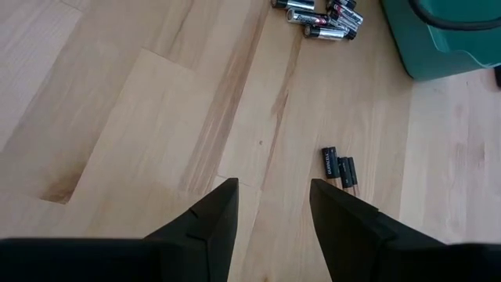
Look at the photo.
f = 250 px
**one word, left or right: which side of the silvery battery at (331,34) is the teal bin at (442,53) on in the picture?**
right

**If the gripper travels 0.1 m the way it's pointing, do its fingertips stop short of the point level with the silvery battery? Reply YES or NO.**
YES

**gripper goes 0.15 m forward, fingertips short of the teal bin at (442,53)? Reply YES or NO.**
YES

